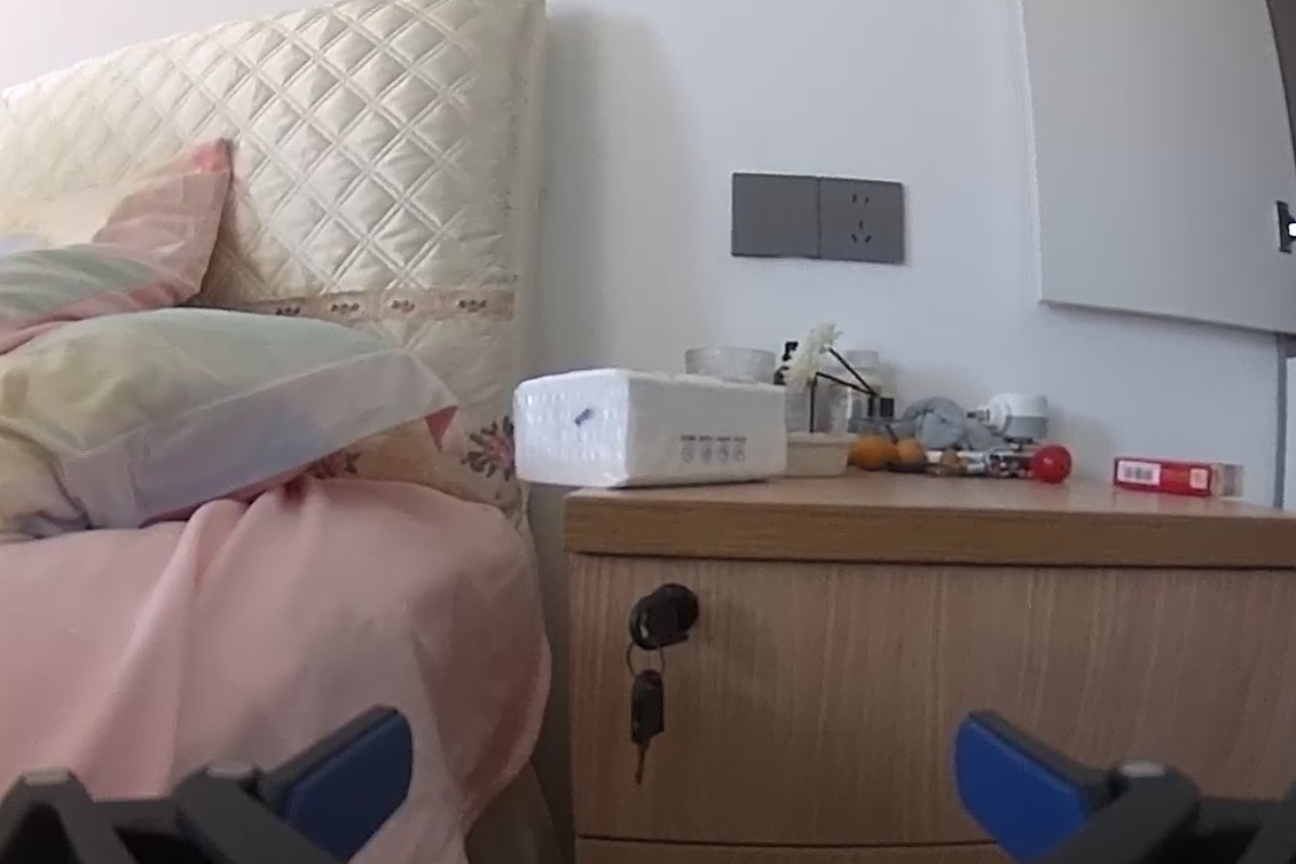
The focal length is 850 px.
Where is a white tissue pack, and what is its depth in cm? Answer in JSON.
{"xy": [646, 427], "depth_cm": 41.6}
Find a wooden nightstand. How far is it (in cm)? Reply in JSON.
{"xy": [942, 674], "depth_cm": 38.2}
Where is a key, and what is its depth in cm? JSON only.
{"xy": [646, 707], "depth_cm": 36.1}
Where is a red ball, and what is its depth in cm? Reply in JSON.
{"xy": [1051, 465], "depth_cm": 59.5}
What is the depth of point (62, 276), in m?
0.419
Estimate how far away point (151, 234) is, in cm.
58.3
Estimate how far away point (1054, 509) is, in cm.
36.3
